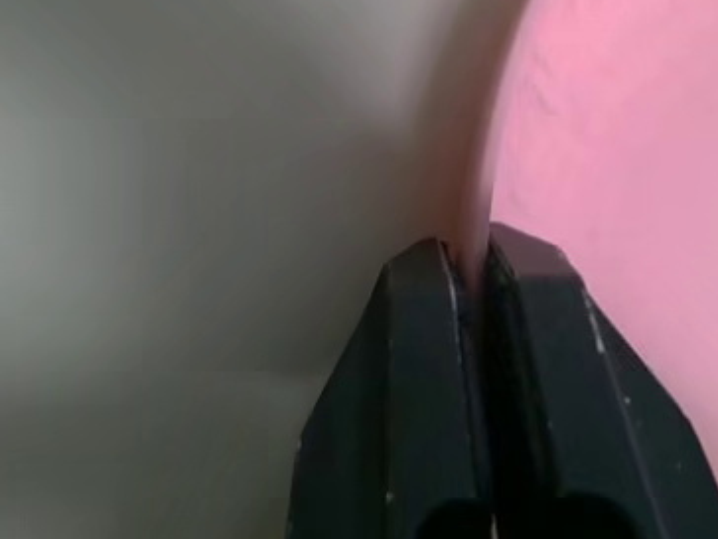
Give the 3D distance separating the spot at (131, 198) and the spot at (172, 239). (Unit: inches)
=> 0.3
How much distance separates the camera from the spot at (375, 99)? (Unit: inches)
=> 4.3
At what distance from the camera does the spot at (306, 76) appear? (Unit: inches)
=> 4.1
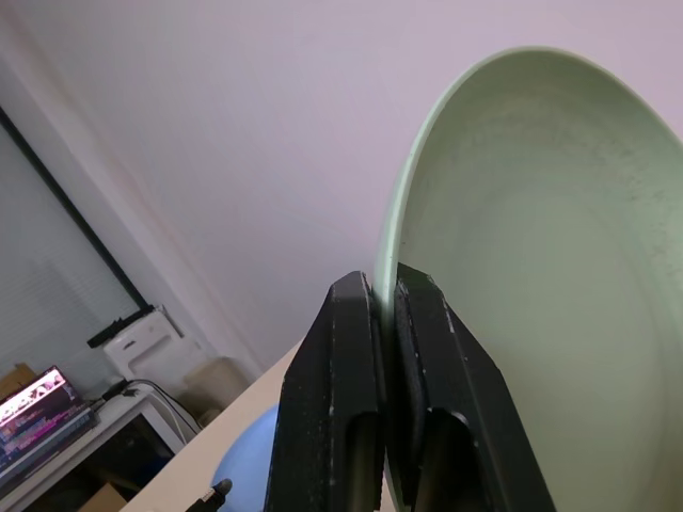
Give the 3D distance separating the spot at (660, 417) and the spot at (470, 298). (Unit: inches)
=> 3.9
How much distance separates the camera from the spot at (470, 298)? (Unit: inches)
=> 4.9
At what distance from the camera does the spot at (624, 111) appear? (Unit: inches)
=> 6.5
